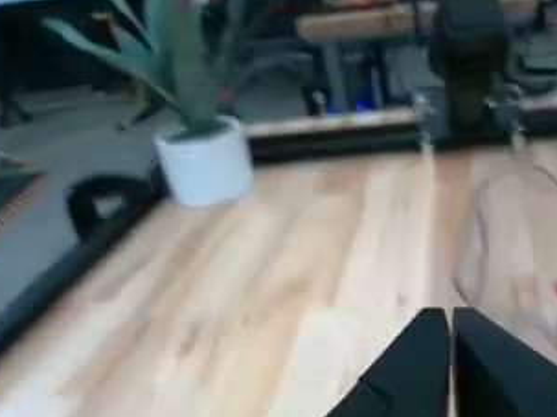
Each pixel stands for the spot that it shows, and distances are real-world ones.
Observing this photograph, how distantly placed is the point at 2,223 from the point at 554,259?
3.498 m

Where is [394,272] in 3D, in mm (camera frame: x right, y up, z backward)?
(100, -55, -501)

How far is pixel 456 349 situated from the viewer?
0.086 meters

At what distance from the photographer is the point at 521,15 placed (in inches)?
72.83

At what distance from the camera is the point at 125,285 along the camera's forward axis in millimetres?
586

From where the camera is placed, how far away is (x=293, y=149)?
0.813 m

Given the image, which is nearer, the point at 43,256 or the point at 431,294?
the point at 431,294

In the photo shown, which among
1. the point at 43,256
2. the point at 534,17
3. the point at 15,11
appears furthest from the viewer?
the point at 15,11

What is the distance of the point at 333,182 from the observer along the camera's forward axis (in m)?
0.718

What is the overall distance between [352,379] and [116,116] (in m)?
5.102

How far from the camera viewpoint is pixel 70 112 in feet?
18.506

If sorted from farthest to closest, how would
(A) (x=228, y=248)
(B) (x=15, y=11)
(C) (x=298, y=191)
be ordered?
(B) (x=15, y=11), (C) (x=298, y=191), (A) (x=228, y=248)

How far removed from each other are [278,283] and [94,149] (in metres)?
4.123

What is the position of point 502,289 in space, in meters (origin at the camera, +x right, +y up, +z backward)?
(0.175, -0.063, -0.442)

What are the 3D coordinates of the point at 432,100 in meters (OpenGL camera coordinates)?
(0.207, 0.145, -0.778)

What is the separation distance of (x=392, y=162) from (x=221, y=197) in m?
0.212

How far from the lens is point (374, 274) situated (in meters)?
0.505

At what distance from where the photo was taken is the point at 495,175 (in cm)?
63.8

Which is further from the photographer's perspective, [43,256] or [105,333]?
[43,256]

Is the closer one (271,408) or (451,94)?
(271,408)

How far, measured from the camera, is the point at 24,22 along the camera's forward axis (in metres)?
5.314

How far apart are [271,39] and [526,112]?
4.241m

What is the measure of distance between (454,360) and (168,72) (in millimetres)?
625
